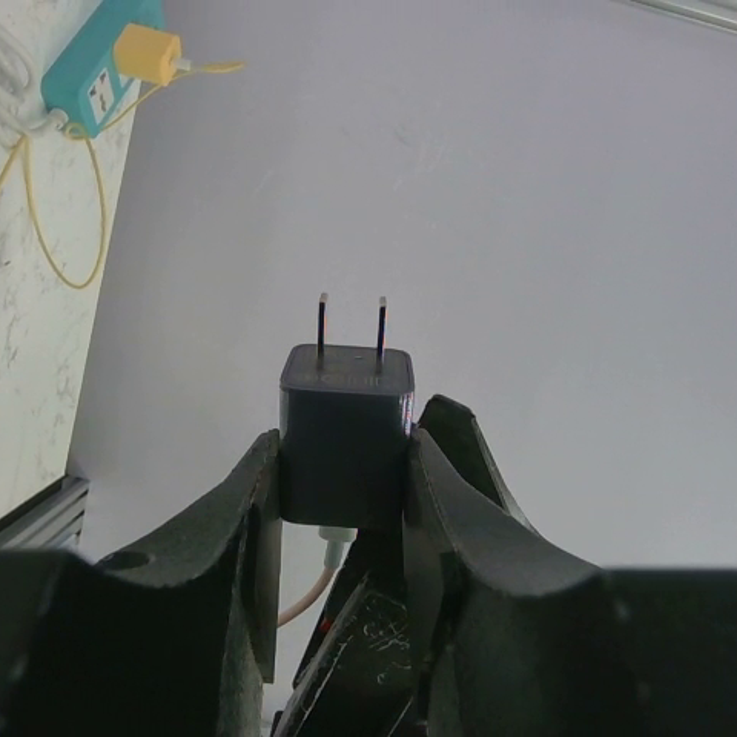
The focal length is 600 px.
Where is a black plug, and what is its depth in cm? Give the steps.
Pixel: (347, 398)
Edges: (281, 407), (411, 416)
Size in pixels = sqrt((411 - 281)**2 + (416 - 407)**2) = 130 px
Actual size ~ 2.7 cm
Distance = focal length * actual size / size in pixels = 600 * 2.7 / 130 = 12.5 cm
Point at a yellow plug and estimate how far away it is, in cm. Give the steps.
Pixel: (146, 52)
Edges: (114, 45), (176, 62)
Size in pixels = sqrt((176 - 114)**2 + (62 - 45)**2) = 64 px
Actual size ~ 5.1 cm
Distance = focal length * actual size / size in pixels = 600 * 5.1 / 64 = 47.8 cm
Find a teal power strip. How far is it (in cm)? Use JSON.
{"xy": [85, 85], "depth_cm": 46.5}
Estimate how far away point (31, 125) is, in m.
0.449
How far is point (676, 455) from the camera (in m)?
0.742
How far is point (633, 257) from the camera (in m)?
0.699
